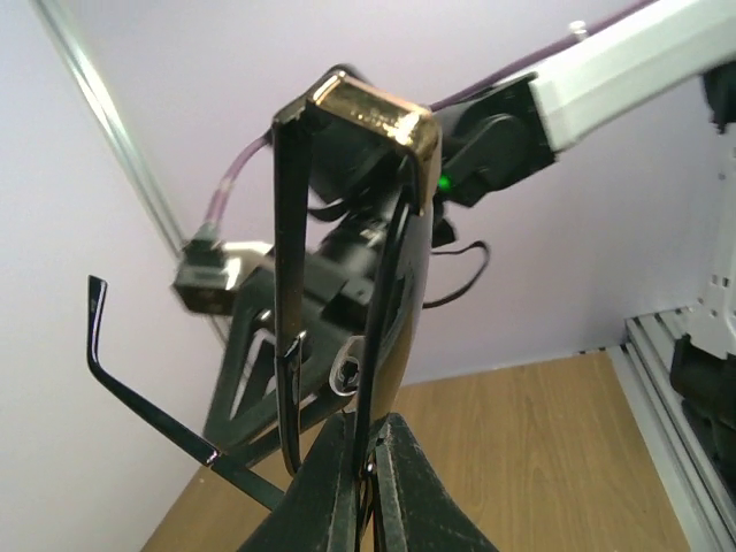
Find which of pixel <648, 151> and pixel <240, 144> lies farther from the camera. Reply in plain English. Pixel <240, 144>.
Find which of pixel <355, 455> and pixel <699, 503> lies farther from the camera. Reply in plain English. Pixel <699, 503>.
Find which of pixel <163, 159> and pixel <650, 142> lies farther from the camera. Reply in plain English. Pixel <163, 159>.
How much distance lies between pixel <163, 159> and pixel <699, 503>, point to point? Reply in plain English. Roughly 89.0 centimeters in a straight line.
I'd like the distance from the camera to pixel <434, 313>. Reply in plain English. 80.4 centimeters from the camera.
